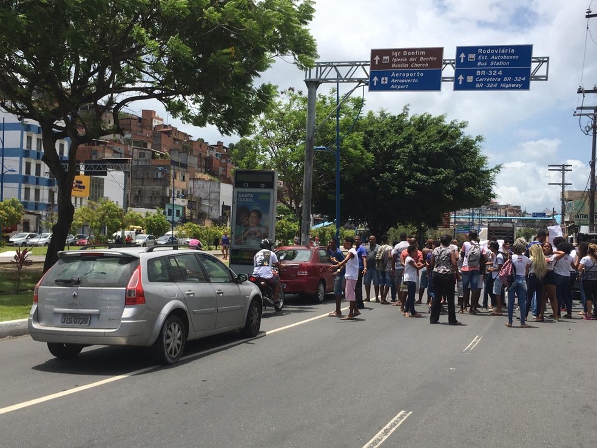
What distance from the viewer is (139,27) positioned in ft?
46.4

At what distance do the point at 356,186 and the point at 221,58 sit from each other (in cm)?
1978

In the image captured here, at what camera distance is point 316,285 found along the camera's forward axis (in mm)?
16562

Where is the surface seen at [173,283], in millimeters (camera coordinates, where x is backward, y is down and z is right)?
(-8117, 801, -1671)

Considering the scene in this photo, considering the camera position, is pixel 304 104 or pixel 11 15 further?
pixel 304 104

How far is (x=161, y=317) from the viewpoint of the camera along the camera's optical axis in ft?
25.0

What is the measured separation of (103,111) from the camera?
17484 mm

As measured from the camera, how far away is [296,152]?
29.6 meters

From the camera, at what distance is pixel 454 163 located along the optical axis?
1319 inches

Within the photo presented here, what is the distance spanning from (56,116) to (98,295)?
37.2 feet

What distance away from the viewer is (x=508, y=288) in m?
12.7

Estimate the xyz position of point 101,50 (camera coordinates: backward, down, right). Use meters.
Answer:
(-14.80, -4.25, -4.81)

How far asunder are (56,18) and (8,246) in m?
45.5

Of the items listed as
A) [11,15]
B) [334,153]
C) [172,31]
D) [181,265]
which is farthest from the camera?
[334,153]

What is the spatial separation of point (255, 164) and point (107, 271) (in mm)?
23327

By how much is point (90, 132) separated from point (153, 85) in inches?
86.2

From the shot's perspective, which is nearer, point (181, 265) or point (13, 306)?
point (181, 265)

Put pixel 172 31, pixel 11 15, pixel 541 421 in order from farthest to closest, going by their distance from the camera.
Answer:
1. pixel 172 31
2. pixel 11 15
3. pixel 541 421

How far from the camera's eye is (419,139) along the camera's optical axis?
3359 centimetres

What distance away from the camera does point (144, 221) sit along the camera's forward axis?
63438 millimetres

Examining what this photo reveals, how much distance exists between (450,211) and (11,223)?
32.0 meters

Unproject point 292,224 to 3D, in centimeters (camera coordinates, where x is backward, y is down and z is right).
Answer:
(-4338, 2, -41)

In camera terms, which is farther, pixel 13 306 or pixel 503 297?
pixel 503 297
